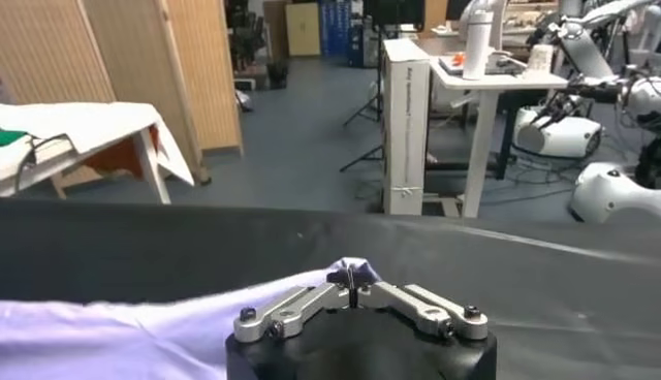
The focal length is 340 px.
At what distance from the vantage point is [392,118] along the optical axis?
120.3 centimetres

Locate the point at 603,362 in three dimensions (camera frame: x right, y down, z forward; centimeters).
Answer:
(23.6, 14.6, 29.4)

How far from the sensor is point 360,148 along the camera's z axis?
7.837 ft

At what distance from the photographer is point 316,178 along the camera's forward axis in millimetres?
2032

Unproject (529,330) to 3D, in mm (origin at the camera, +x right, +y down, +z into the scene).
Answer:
(184, 126, 315)

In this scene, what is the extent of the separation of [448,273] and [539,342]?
101mm

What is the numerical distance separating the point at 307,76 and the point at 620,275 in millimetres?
3659

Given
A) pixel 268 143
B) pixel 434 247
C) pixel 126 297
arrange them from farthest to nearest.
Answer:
1. pixel 268 143
2. pixel 434 247
3. pixel 126 297

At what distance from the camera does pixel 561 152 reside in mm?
2371

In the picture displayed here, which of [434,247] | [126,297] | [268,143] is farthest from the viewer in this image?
[268,143]

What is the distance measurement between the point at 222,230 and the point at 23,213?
243 millimetres

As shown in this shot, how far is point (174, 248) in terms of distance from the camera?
1.227ft

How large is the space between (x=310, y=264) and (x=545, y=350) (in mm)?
233

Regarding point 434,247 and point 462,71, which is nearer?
point 434,247

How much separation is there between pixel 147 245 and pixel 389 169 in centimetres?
107.4

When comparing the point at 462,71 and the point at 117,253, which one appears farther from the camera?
the point at 462,71

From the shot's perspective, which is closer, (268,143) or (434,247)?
(434,247)

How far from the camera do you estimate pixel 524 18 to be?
192.0 cm

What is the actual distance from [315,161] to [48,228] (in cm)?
184.5

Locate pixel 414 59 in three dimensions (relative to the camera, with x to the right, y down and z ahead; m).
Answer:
(0.261, -0.436, 1.084)

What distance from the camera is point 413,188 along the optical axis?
1360 mm

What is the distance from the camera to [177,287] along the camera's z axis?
0.332 m

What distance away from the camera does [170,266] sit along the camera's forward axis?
35.2 cm
